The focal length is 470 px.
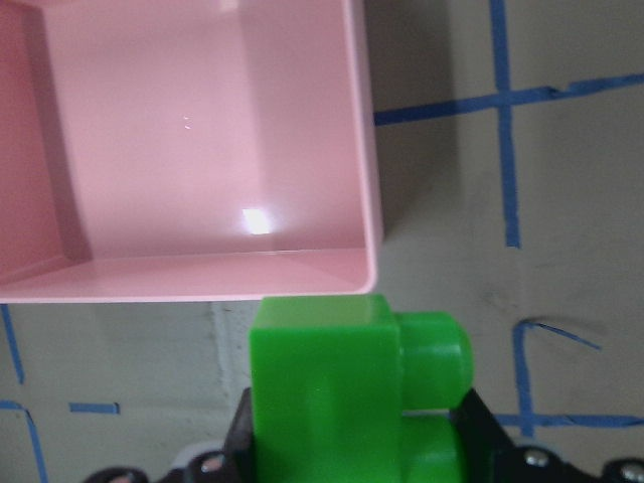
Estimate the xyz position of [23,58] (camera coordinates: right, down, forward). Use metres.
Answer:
(-0.263, -0.160, 0.407)

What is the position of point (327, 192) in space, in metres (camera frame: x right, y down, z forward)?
(0.003, -0.038, 0.365)

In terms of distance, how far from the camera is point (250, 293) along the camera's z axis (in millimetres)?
287

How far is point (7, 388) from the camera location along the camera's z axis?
49.4 cm

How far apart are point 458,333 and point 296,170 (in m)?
0.248

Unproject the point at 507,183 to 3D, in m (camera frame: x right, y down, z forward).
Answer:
(0.131, -0.041, 0.334)

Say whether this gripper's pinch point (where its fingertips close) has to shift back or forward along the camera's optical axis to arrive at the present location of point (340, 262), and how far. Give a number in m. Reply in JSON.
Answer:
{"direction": "forward", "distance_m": 0.176}

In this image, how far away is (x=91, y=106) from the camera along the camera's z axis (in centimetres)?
40.3

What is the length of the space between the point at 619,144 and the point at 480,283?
0.131m

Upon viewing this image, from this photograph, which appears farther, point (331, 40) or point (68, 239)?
point (68, 239)

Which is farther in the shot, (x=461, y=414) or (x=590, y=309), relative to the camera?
(x=590, y=309)

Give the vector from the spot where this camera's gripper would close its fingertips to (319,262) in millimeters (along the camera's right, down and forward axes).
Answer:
(-15, -42, 184)

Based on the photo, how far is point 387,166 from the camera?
13.87 inches

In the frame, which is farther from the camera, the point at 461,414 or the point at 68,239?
the point at 68,239

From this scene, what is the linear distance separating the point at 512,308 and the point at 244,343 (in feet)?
0.732

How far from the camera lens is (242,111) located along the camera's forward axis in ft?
1.213

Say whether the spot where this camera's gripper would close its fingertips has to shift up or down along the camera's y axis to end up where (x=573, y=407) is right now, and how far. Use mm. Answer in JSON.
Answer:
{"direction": "down", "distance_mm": 67}

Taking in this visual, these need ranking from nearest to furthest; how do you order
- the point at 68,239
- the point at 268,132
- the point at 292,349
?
the point at 292,349
the point at 268,132
the point at 68,239

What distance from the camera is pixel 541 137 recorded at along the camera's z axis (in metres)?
0.323

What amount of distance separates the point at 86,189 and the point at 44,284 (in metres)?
0.097

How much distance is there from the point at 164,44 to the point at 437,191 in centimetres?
24.6

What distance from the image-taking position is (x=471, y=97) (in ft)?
1.080

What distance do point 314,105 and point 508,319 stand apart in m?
0.218

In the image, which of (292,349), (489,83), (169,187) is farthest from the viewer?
(169,187)

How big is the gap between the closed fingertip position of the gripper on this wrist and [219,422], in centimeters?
31.3

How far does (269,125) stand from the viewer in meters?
0.366

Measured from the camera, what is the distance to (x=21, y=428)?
49.9 cm
